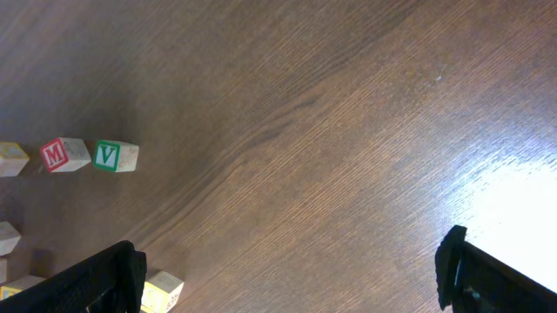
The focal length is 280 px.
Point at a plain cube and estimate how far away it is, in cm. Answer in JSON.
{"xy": [14, 159], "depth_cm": 33.7}
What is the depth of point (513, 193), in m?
0.255
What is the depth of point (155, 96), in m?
0.320
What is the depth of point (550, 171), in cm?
24.9
